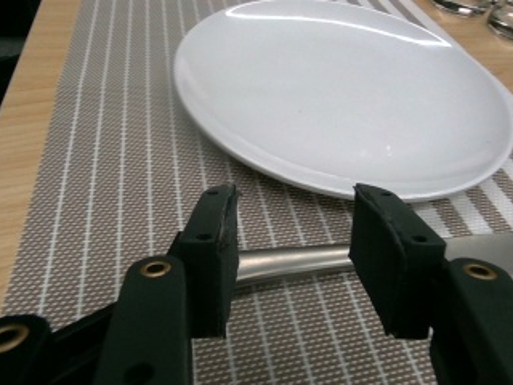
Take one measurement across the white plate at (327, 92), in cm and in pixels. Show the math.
True size: about 26.2 cm
Edges: (175, 58), (512, 143)
Size in pixels = sqrt((512 - 175)^2 + (143 - 58)^2) = 348 px
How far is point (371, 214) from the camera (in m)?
0.092
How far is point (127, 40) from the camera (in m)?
0.330
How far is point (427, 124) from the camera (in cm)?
30.0
